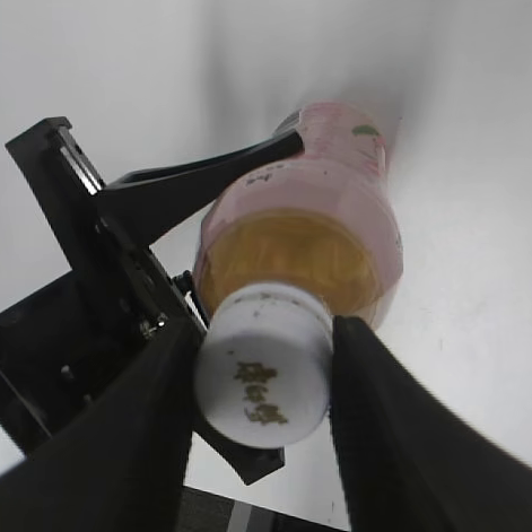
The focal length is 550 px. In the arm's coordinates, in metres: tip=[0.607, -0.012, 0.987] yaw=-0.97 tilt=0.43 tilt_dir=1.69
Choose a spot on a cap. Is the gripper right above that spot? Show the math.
Cap: at (263, 380)
Spot straight below the gripper: (266, 356)
Error right in the image: about 0.004 m
Error up in the image: about 0.000 m
Image right, in the arm's axes = (cos(yaw), sin(yaw)) = (cos(-0.97), sin(-0.97)) = (0.565, -0.825)
Image up, in the arm's axes = (-sin(yaw), cos(yaw)) = (0.825, 0.565)
Move = error right * image right + error up * image up = 0.004 * (0.565, -0.825) + 0.000 * (0.825, 0.565) = (0.002, -0.003) m
New position = tip + move = (0.607, -0.012) + (0.002, -0.003) = (0.609, -0.015) m
Length of the move = sqrt(0.002^2 + (-0.003)^2) = 0.004 m
Lined up (within 0.02 m)? 0.004 < 0.02, so yes
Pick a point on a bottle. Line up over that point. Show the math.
Bottle: at (303, 232)
Spot straight below the gripper: (266, 356)
Error right in the image: about -0.001 m
Error up in the image: about 0.022 m
Image right, in the arm's axes = (cos(yaw), sin(yaw)) = (cos(-0.97), sin(-0.97)) = (0.565, -0.825)
Image up, in the arm's axes = (-sin(yaw), cos(yaw)) = (0.825, 0.565)
Move = error right * image right + error up * image up = -0.001 * (0.565, -0.825) + 0.022 * (0.825, 0.565) = (0.018, 0.013) m
New position = tip + move = (0.607, -0.012) + (0.018, 0.013) = (0.625, 0.001) m
Length of the move = sqrt(0.018^2 + 0.013^2) = 0.022 m
Lined up to begin with (within 0.02 m)? 0.022 >= 0.02, so no
